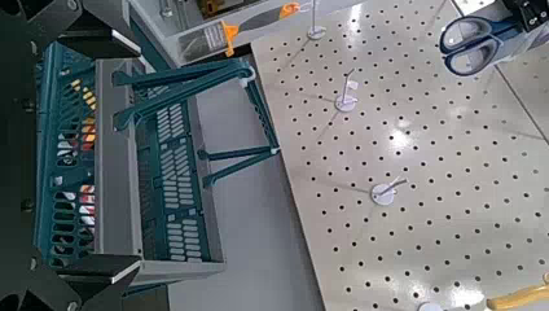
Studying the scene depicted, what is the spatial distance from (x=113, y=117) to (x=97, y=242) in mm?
105

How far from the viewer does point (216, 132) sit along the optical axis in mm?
569

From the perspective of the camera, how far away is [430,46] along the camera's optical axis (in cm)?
51.2

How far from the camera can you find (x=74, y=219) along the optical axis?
220mm

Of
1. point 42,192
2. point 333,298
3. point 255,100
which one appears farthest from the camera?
point 333,298

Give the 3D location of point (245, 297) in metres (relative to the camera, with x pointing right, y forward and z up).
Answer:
(-0.050, 0.462, -0.233)

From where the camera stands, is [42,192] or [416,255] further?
[416,255]

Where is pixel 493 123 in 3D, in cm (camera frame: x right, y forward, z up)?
(35.1, 44.7, 5.4)

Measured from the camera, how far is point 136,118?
0.246 meters

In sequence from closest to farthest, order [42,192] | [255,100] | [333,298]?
[42,192] < [255,100] < [333,298]

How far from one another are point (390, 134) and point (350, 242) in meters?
0.193

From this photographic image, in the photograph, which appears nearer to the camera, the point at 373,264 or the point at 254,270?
the point at 373,264

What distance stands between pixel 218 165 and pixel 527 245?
1.632 feet

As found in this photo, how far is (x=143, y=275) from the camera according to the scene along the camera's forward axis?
0.196 meters

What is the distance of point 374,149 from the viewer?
46.5 centimetres

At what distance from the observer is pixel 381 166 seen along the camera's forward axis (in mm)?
455

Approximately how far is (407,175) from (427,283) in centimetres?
15.7

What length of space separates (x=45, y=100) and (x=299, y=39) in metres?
0.450

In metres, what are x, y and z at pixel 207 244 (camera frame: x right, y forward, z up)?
(-0.092, 0.378, -0.118)

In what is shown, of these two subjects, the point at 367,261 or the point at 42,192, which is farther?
the point at 367,261

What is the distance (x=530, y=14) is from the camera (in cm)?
32.8

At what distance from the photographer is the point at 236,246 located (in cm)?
49.2

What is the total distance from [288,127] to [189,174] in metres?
0.191
